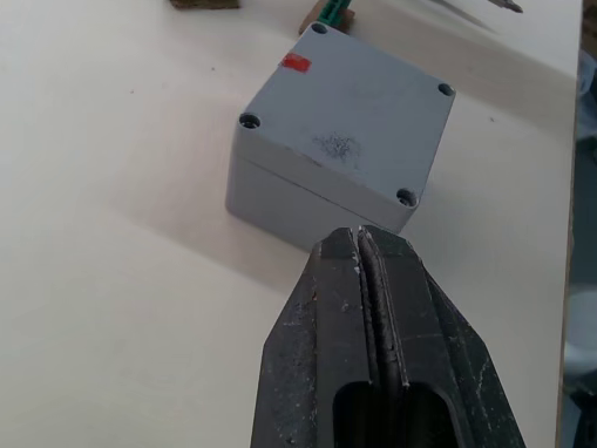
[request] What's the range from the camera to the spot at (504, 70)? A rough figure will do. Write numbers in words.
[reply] Three hundred twenty-one millimetres.
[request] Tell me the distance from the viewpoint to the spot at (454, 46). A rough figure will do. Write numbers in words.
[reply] Three hundred twenty-two millimetres.
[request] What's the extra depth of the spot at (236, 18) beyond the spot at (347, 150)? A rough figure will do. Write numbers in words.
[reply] One hundred ten millimetres.
